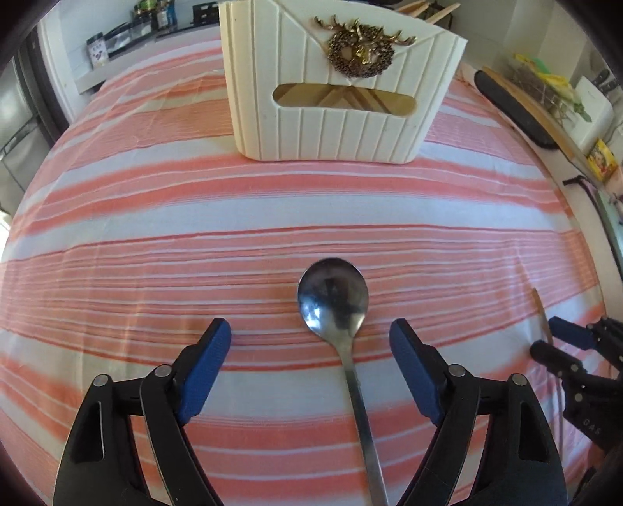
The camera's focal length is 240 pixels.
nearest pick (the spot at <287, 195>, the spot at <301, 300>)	The spot at <301, 300>
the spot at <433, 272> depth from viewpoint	14.2 cm
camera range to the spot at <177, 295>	12.3 cm
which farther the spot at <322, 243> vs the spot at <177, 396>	The spot at <322, 243>
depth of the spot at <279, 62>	10.3 cm
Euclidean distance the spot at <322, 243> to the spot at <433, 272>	7.5 cm
